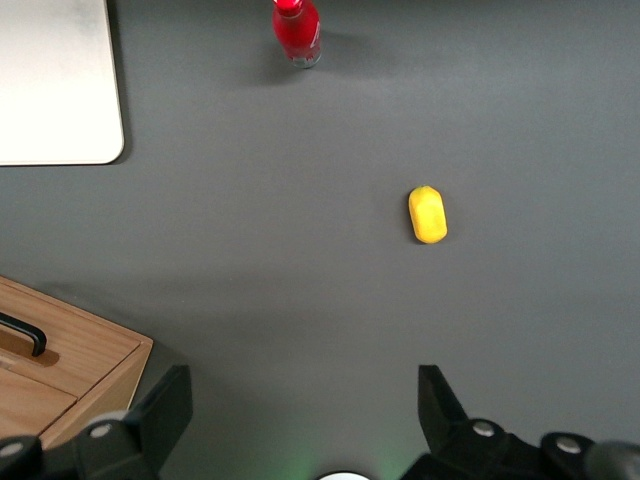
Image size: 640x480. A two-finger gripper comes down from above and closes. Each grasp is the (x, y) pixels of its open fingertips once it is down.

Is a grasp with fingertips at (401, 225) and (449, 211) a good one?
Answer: Yes

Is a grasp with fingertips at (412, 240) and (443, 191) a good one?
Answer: Yes

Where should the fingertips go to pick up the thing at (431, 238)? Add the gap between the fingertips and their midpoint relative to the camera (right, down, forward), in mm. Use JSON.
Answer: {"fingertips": [[403, 218], [446, 208]], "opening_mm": 64, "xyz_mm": [146, -39, 559]}

